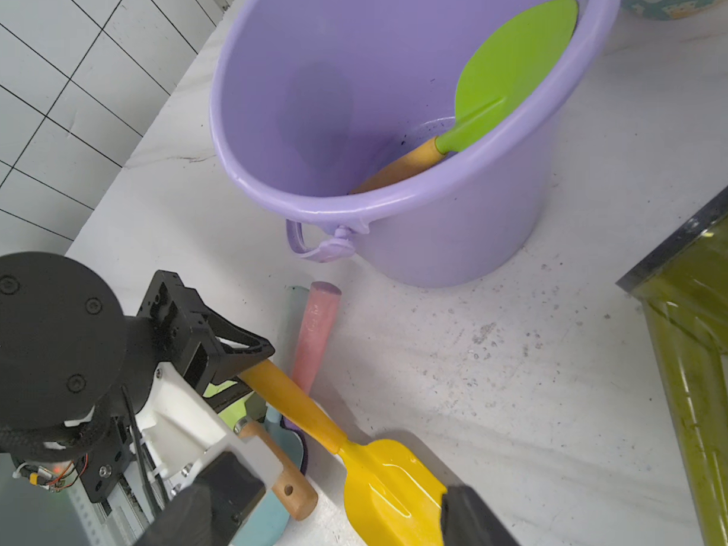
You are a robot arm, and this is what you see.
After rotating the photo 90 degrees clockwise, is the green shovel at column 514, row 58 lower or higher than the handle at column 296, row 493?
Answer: lower
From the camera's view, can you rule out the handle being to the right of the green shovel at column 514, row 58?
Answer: yes
